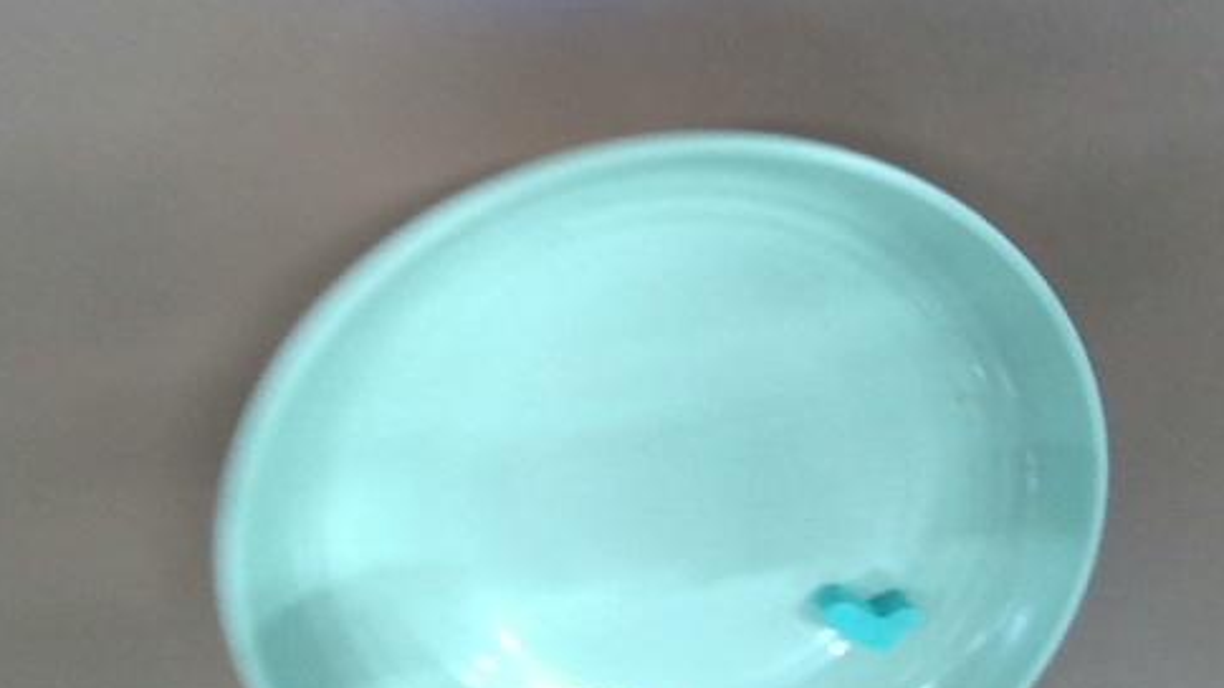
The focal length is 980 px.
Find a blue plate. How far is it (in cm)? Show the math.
Location: (704, 426)
Opposite edges: (225, 468), (1102, 499)
Apparent size = √((1102 − 225)² + (499 − 468)²) = 878 px
True size ≈ 19.0 cm
Depth = focal length × true size ÷ apparent size = 980 × 19.0 ÷ 878 = 21.2 cm
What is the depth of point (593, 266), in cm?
20.5
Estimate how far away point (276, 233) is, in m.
0.195
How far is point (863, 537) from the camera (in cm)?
25.1
